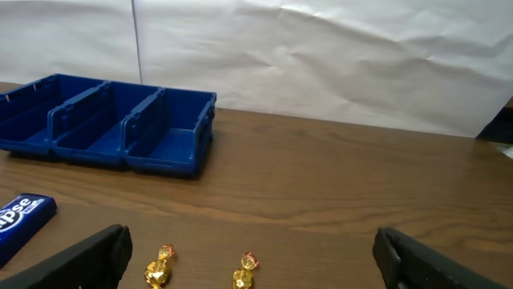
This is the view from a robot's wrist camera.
**Question:** What's the left/right, up/down, in/out move that gets the jaws onto the gold candy @ (157, 272)? Use centimeters.
**Answer:** left by 9.4; down by 14.6; forward by 8.5

**Question:** If the gripper moves 60 cm in the direction it points, is it still short of the blue tray @ (98, 121), or not?
**Answer:** no

